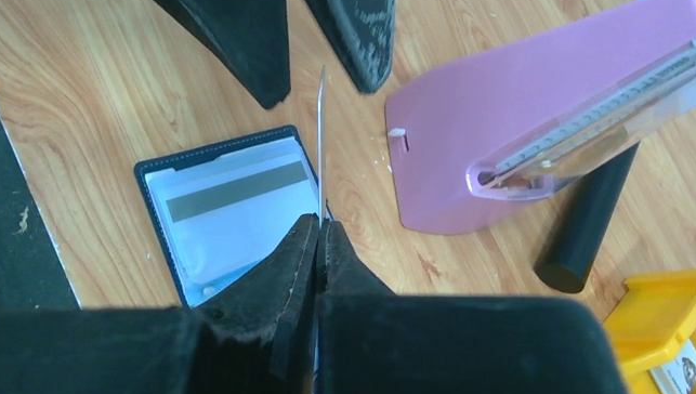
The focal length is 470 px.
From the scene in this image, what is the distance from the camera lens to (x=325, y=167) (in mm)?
312

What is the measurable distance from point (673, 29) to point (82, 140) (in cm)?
28.9

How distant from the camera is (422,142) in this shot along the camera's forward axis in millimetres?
311

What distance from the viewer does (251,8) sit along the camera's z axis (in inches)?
6.44

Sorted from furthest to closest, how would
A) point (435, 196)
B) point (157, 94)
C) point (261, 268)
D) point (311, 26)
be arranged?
point (311, 26) > point (435, 196) > point (157, 94) > point (261, 268)

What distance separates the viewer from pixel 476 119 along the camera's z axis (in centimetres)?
27.6

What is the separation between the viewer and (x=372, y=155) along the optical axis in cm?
33.3

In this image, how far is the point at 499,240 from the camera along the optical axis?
37.0cm

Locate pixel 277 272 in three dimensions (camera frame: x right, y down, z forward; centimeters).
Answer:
(-1.5, 1.6, 9.8)

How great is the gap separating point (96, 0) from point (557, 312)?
0.31 m

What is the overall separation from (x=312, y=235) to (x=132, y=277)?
15.7 centimetres

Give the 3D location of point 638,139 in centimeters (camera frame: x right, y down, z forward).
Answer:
(15.7, -3.1, 25.1)

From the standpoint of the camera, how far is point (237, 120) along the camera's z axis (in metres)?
0.29

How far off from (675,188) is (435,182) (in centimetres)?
37.5

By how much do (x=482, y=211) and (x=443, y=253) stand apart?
1.94 inches

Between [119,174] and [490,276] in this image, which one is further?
[490,276]

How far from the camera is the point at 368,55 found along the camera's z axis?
132 millimetres

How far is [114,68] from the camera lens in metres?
0.26

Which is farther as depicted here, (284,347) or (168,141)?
(168,141)

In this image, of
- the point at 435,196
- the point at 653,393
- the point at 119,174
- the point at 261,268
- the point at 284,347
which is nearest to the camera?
the point at 284,347

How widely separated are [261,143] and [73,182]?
106mm

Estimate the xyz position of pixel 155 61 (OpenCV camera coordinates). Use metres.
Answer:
(-0.117, -0.082, 0.274)

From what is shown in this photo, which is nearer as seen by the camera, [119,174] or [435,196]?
[119,174]
